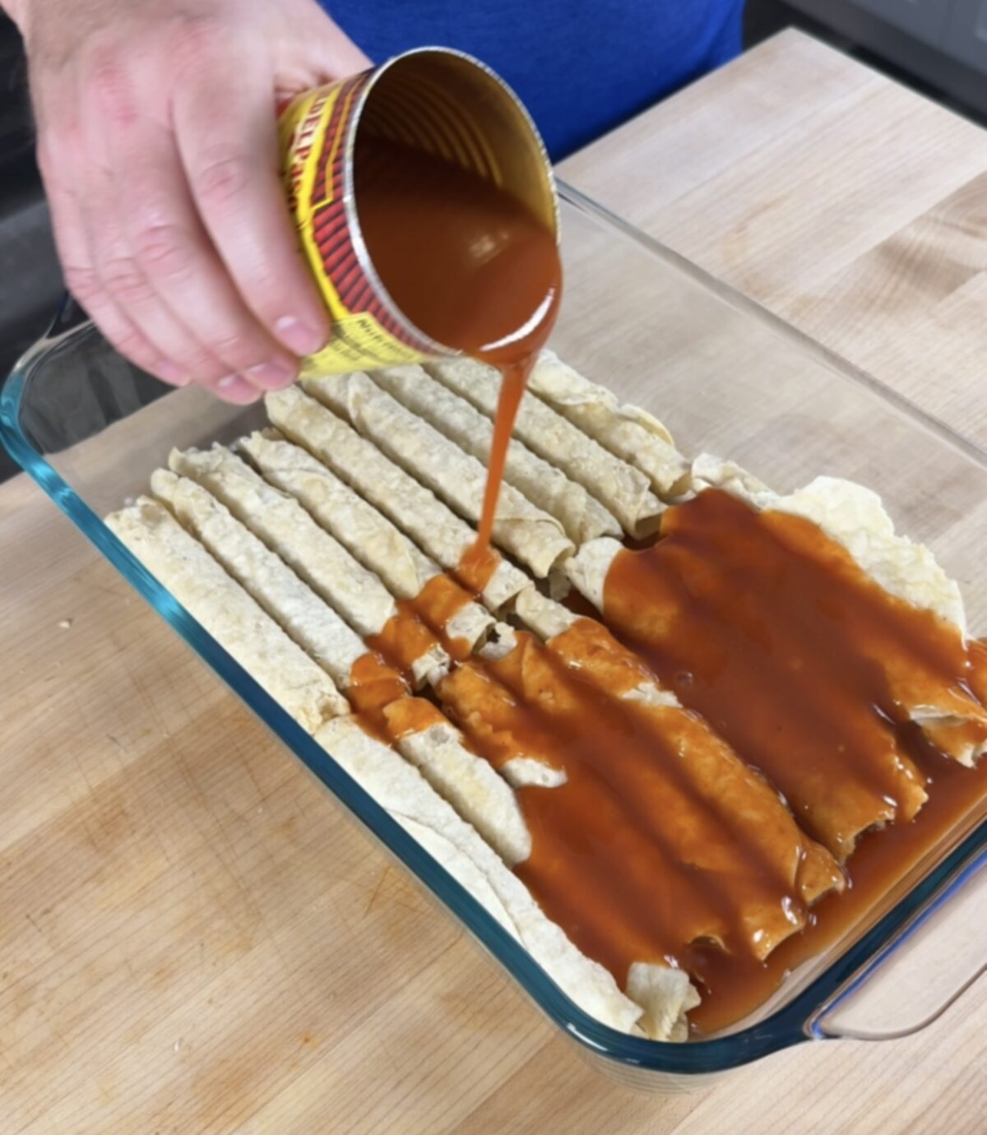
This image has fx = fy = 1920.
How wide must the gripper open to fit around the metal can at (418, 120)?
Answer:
around 0.066 m
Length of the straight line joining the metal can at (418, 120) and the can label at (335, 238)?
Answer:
around 0.054 m
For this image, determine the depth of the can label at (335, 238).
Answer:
around 0.404 m
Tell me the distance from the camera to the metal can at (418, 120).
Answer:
around 0.443 m
